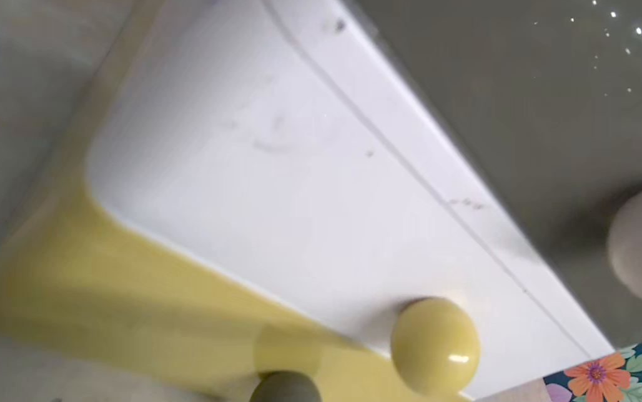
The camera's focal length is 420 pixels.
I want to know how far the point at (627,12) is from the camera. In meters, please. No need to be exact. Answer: approx. 0.07m
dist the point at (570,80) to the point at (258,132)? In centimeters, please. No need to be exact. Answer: approx. 6cm
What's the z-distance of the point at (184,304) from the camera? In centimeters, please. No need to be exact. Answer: approx. 13cm
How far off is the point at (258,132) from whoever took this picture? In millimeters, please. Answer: approx. 88mm
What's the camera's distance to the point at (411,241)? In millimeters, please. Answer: approx. 105mm
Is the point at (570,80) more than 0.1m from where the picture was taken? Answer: nope
